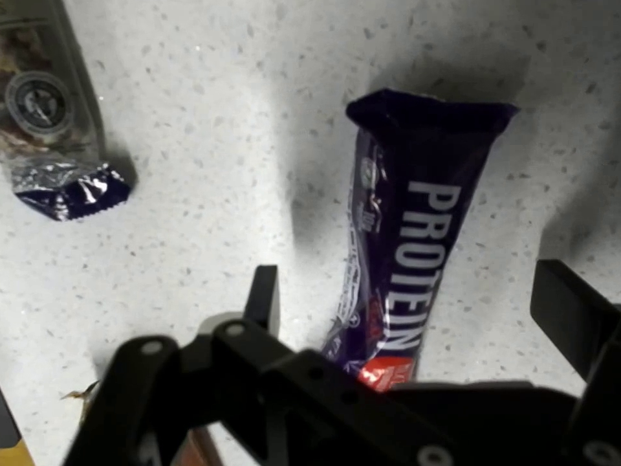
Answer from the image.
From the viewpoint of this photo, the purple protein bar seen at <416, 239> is 14.2 centimeters away.
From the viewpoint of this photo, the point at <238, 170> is 16.9 centimeters away.
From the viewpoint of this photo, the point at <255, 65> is 15.3 centimeters away.
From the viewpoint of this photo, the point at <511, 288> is 17.3 centimeters away.
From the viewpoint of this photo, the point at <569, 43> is 13.6 centimeters away.
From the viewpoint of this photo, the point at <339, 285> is 18.3 centimeters away.
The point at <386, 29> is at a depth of 14.2 centimeters.
